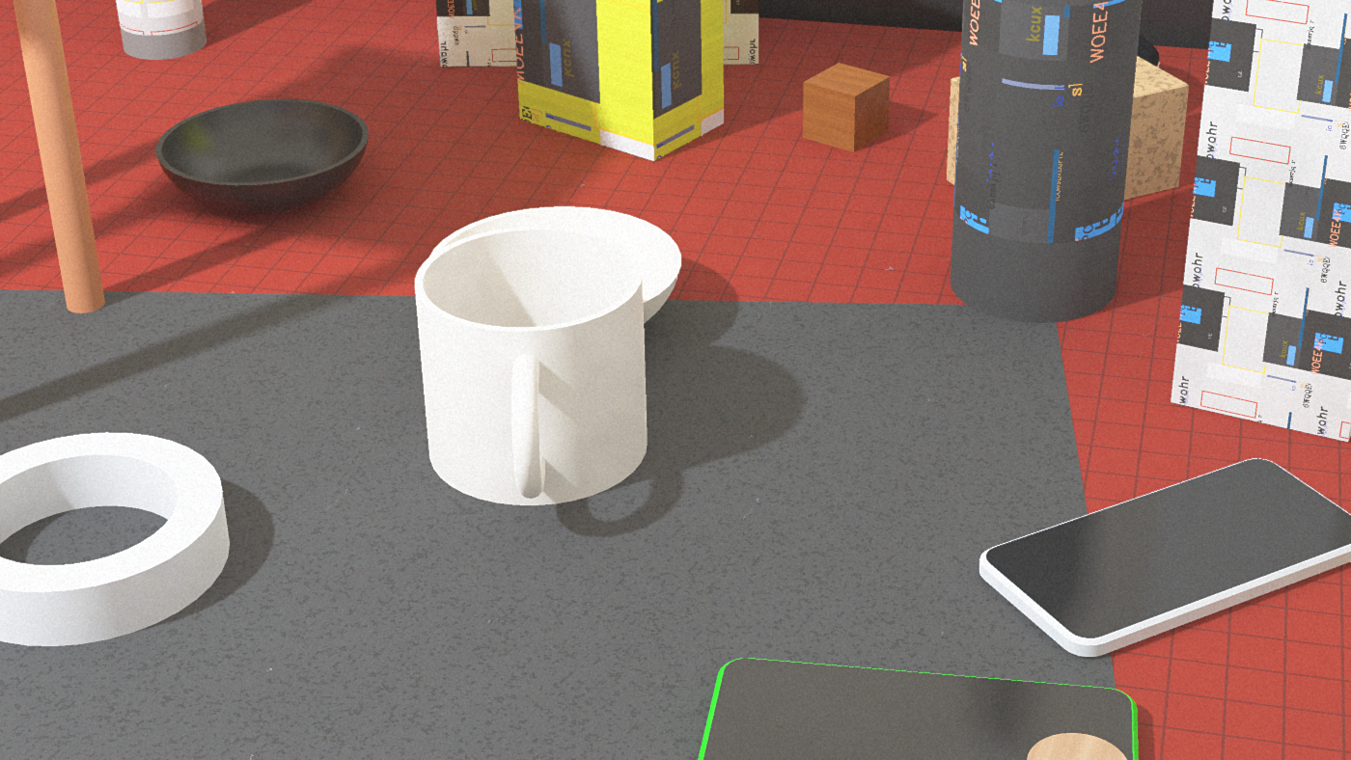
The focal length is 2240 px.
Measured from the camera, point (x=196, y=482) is 86 centimeters away.
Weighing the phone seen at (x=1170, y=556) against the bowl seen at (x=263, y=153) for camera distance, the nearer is the phone.
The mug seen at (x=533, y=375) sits 84 centimeters from the camera.
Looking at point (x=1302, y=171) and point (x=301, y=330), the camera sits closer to point (x=1302, y=171).
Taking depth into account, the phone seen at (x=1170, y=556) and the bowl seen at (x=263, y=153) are 55 centimeters apart.
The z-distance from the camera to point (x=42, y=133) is 99 centimeters.
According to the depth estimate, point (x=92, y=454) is 88 centimeters from the camera.
